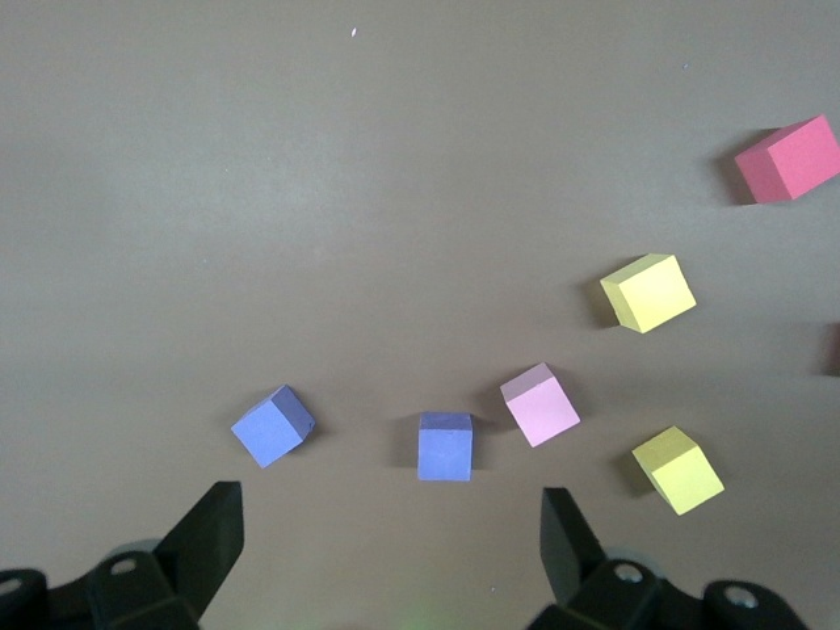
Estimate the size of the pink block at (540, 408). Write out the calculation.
True size ≈ 7.6 cm
Edges: (521, 374), (555, 433)
Size in pixels = sqrt((555 - 521)^2 + (433 - 374)^2) = 68 px
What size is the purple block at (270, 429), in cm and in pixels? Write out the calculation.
True size ≈ 7.6 cm
Edges: (246, 447), (302, 406)
Size in pixels = sqrt((302 - 246)^2 + (447 - 406)^2) = 69 px
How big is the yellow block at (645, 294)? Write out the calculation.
True size ≈ 7.5 cm
Edges: (615, 309), (682, 276)
Size in pixels = sqrt((682 - 615)^2 + (309 - 276)^2) = 75 px
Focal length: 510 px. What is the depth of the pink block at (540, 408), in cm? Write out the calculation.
Depth = focal length * true size / size in pixels = 510 * 7.6 / 68 = 57.0 cm
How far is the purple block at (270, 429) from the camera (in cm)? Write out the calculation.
Depth = focal length * true size / size in pixels = 510 * 7.6 / 69 = 56.2 cm
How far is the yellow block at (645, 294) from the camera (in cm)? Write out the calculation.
Depth = focal length * true size / size in pixels = 510 * 7.5 / 75 = 51.0 cm
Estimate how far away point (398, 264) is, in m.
0.589
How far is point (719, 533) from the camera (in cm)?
62.8
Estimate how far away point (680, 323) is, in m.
0.591
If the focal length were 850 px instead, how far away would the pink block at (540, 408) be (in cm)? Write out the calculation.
Depth = focal length * true size / size in pixels = 850 * 7.6 / 68 = 95.0 cm
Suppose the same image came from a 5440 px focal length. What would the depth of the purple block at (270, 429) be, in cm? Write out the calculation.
Depth = focal length * true size / size in pixels = 5440 * 7.6 / 69 = 599.2 cm
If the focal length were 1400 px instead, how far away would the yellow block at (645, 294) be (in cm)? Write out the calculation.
Depth = focal length * true size / size in pixels = 1400 * 7.5 / 75 = 140.0 cm
